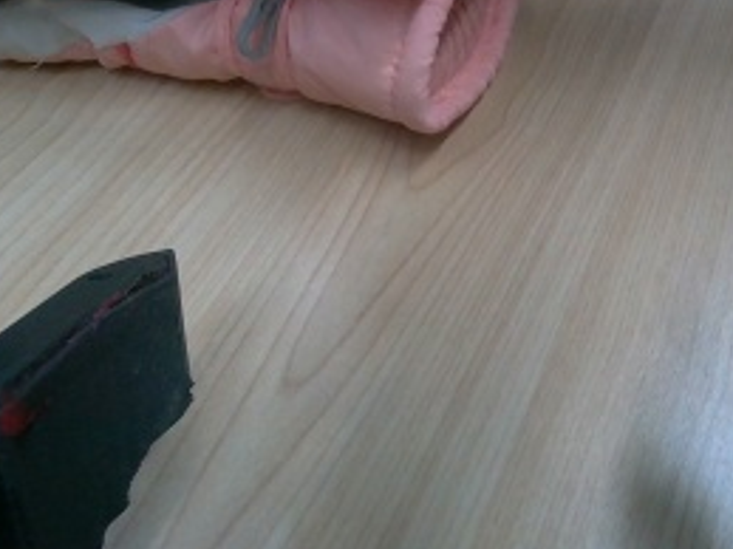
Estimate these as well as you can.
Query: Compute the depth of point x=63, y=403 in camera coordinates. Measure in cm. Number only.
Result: 6.8
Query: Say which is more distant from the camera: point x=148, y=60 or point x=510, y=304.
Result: point x=148, y=60
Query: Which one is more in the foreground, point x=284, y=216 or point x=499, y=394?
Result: point x=499, y=394
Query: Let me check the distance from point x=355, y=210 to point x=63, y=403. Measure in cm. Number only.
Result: 9.8
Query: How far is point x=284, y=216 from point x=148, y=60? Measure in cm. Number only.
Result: 7.5
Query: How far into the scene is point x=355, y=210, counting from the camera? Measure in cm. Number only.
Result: 15.7
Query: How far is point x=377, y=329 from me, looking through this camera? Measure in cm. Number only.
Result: 13.7
